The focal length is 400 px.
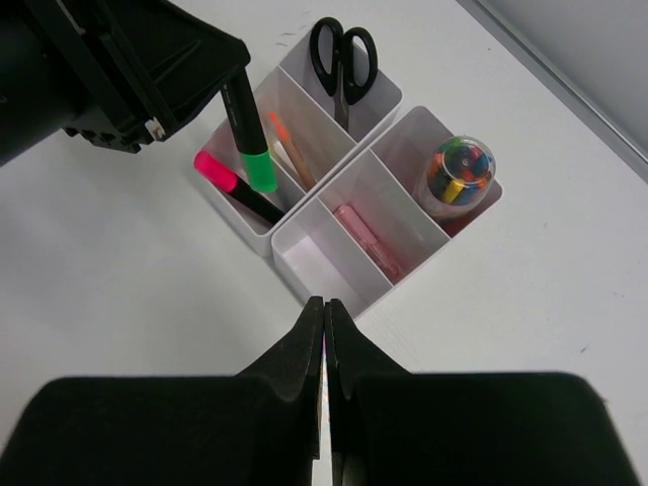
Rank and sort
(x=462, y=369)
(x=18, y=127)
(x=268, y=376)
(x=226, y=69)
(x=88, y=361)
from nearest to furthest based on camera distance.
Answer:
(x=268, y=376)
(x=18, y=127)
(x=226, y=69)
(x=88, y=361)
(x=462, y=369)

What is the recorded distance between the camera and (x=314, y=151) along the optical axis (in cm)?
36.6

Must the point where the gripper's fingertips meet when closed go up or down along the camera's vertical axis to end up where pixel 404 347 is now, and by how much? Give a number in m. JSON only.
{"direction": "down", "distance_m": 0.074}

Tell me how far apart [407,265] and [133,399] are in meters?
0.35

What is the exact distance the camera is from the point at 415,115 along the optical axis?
1.000ft

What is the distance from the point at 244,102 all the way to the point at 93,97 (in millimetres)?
102

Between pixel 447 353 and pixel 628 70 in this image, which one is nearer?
pixel 447 353

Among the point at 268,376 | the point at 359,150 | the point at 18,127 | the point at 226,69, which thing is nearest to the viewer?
the point at 268,376

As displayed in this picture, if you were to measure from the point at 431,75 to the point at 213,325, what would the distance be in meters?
0.38

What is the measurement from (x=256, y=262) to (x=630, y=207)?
42.7 centimetres

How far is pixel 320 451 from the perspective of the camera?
8.4 centimetres

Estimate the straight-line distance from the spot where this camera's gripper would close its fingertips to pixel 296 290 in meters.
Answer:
0.23

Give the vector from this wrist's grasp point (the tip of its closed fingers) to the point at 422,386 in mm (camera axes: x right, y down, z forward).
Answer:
(10, -10, -116)

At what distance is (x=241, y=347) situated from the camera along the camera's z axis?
0.36 m

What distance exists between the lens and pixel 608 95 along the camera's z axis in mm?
503

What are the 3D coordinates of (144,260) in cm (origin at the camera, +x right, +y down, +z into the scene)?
(-17.6, 1.2, 37.2)

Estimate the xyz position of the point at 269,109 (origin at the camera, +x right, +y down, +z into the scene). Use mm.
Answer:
(-53, -118, 340)

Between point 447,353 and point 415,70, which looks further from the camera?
point 415,70

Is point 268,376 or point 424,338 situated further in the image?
point 424,338

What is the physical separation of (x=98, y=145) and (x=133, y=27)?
5.8 cm

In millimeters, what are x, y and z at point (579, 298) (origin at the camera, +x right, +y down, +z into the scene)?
(261, 53, 415)

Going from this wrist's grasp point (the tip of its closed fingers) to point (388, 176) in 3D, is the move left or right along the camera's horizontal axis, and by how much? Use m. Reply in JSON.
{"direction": "right", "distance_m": 0.046}

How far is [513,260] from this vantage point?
418 millimetres

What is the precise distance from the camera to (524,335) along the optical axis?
397 mm

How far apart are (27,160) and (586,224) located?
1.929ft

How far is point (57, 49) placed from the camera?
0.15 m

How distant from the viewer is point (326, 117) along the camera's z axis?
0.31 meters
